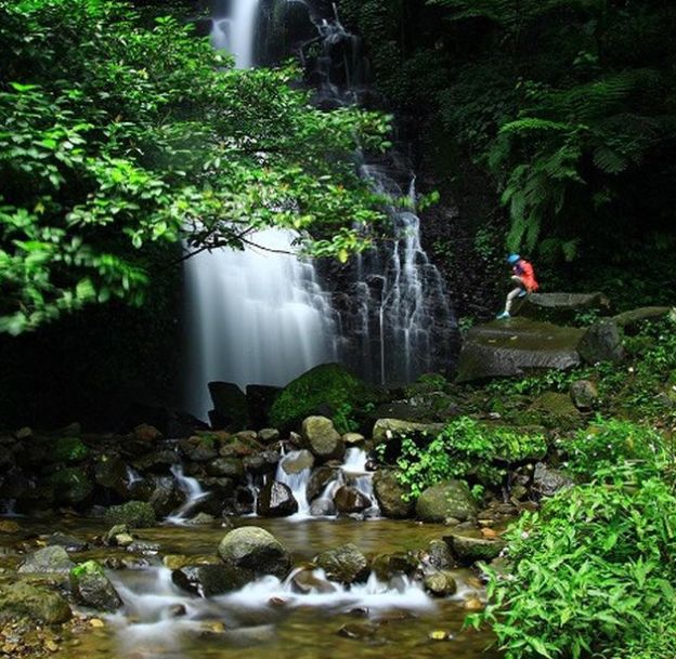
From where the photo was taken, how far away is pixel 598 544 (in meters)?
3.84

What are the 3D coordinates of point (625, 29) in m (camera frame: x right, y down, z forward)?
(5.93, -6.18, 14.84)

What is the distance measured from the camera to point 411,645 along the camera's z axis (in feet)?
14.9

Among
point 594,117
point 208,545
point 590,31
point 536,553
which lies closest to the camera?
point 536,553

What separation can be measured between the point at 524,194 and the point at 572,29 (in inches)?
230

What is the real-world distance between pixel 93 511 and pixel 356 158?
39.2 feet

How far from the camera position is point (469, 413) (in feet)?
30.2

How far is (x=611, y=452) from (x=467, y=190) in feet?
39.9

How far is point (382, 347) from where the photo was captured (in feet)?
46.4

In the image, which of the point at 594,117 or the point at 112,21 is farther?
the point at 594,117

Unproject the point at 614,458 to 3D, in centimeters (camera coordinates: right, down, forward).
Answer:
(206, 96, 536)

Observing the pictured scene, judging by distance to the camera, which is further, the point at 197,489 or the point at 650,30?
the point at 650,30

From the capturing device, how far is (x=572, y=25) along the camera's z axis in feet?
54.6

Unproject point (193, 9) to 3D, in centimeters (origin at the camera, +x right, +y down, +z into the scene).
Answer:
(-427, -946, 2125)

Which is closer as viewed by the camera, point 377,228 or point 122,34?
point 122,34

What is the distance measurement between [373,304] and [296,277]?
1642 mm

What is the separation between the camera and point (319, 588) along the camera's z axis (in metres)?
5.45

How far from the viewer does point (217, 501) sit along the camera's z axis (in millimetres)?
7855

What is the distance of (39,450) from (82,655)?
14.0ft

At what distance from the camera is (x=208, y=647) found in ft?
14.8

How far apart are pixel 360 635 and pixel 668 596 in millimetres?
2034

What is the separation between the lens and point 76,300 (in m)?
5.21

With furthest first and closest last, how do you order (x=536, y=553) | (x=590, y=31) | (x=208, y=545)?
(x=590, y=31)
(x=208, y=545)
(x=536, y=553)
